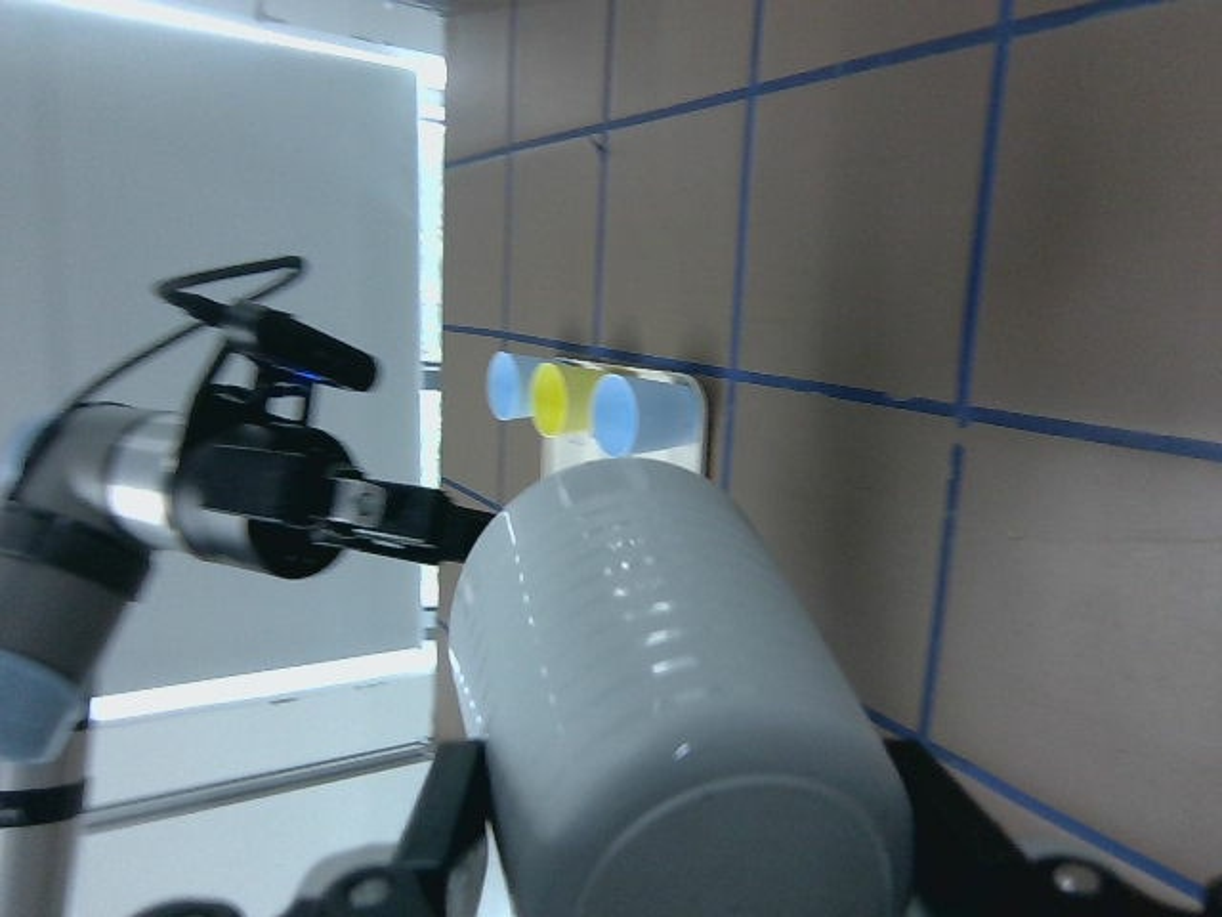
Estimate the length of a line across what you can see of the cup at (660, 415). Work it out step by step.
True size ≈ 10.0 cm
Opposite edges: (592, 415), (697, 415)
Size in pixels = 697 - 592 = 105 px
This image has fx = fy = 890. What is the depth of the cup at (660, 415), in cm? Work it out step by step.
Depth = focal length · true size / size in pixels = 890 · 10.0 / 105 = 84.8 cm
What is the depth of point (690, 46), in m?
0.821
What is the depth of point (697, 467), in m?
0.836
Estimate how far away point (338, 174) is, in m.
2.278
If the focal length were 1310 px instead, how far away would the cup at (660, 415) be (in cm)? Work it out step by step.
Depth = focal length · true size / size in pixels = 1310 · 10.0 / 105 = 124.8 cm
